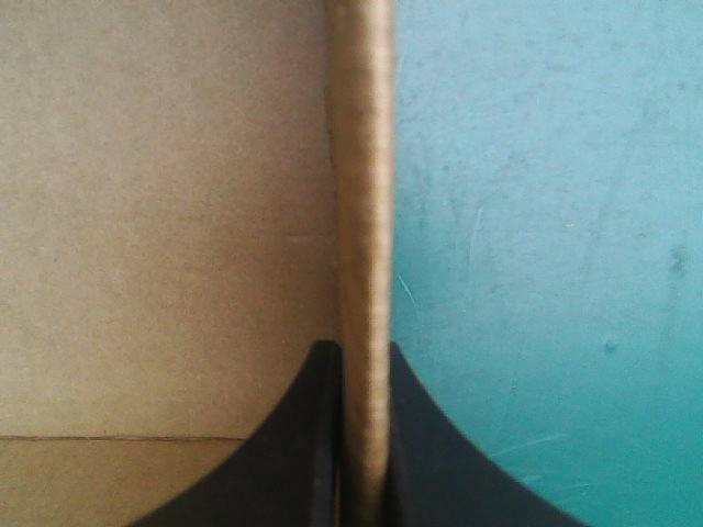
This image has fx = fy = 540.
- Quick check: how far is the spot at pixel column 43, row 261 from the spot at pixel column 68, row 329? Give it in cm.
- about 2.3 centimetres
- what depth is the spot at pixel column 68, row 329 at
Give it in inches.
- about 6.9 inches
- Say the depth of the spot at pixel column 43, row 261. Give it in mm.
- about 171 millimetres
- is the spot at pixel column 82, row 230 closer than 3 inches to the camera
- nope
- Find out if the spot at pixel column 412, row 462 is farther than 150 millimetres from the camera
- nope
